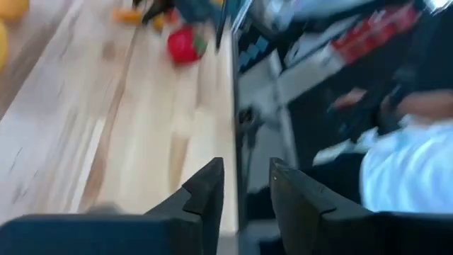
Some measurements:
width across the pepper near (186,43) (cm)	6.3
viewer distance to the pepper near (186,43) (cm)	37.8
